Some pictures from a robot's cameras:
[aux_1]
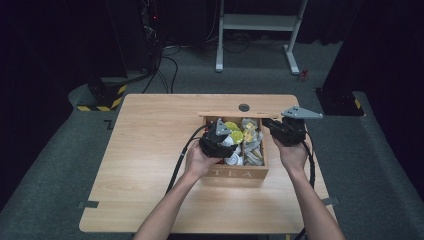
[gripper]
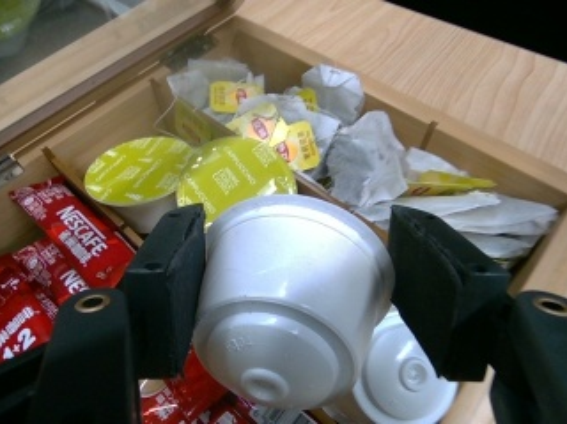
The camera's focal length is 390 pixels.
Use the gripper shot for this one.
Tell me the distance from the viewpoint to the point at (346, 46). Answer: 35.4 cm
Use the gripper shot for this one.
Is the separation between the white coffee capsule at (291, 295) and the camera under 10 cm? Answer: yes
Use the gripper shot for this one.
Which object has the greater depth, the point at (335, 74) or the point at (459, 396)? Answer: the point at (335, 74)
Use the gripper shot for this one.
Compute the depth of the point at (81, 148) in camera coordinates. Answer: 20.1 cm
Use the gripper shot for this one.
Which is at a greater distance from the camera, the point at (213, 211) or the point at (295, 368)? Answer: the point at (213, 211)
